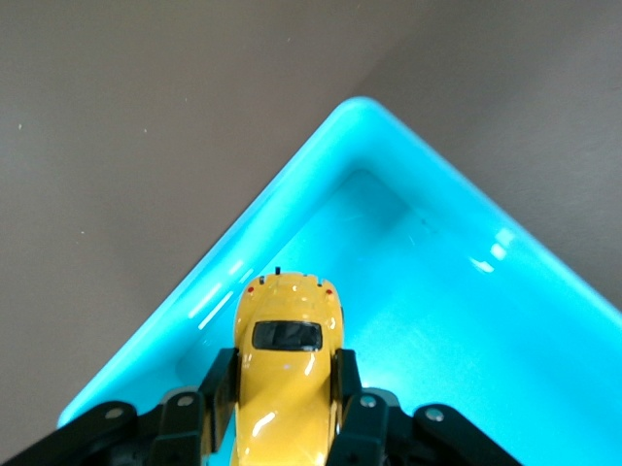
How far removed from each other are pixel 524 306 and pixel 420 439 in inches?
7.61

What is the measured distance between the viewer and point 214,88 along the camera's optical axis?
0.989ft

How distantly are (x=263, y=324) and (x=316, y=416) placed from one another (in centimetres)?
3.9

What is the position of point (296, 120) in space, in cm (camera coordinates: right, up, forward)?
(-1.3, 8.8, 29.0)

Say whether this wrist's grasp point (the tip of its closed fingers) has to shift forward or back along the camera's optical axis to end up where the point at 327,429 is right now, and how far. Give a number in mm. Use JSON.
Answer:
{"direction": "back", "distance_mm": 25}

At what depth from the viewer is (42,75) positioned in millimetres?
326

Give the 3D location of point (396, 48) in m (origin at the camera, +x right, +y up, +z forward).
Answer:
(0.062, 0.140, 0.281)

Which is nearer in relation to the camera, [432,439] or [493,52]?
[432,439]

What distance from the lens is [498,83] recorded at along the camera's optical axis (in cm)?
26.9

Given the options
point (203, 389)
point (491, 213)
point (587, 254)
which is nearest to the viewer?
point (203, 389)

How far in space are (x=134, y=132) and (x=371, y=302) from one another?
23.6 cm

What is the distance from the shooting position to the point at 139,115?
12.22 inches

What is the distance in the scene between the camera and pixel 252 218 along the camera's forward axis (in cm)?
19.0

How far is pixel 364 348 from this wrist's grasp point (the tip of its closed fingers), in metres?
0.124

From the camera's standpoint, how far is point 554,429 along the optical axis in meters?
0.255

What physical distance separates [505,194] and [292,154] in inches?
6.23

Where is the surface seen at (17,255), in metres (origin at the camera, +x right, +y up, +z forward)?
(-0.256, -0.018, 0.323)

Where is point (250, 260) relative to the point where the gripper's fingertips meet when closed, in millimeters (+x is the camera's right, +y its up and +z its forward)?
(-32, 42, 91)

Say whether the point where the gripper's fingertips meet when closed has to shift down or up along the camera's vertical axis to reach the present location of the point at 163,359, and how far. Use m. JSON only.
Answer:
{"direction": "down", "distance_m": 0.030}

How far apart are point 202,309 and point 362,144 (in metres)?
0.150

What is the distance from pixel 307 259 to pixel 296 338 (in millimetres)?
144

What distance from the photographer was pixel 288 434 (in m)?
0.136

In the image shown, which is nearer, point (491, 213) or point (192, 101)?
point (491, 213)

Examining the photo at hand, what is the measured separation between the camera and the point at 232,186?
11.63 inches

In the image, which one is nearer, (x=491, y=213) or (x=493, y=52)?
(x=491, y=213)

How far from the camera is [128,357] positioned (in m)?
0.201

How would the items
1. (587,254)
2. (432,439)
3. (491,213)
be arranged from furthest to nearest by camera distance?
(587,254) → (491,213) → (432,439)
